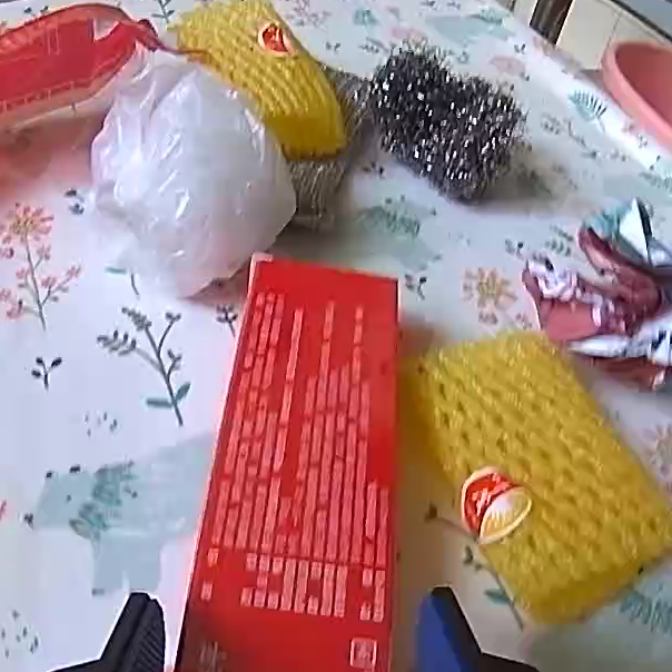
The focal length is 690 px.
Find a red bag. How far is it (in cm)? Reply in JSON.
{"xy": [12, 82], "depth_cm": 19.0}
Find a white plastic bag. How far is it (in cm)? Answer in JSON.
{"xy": [190, 183], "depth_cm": 17.7}
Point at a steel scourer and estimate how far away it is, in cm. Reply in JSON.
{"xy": [446, 127], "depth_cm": 23.7}
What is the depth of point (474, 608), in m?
0.161
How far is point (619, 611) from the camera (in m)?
0.165
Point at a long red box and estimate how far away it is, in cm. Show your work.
Location: (302, 527)
Endpoints: (201, 522), (396, 541)
Span in pixels = √((396 − 201)² + (541 − 522)²) = 196 px
Real span ≈ 4.0 cm
Depth = focal length × real span / span in pixels = 690 × 4.0 / 196 = 14.1 cm
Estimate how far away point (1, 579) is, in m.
0.150
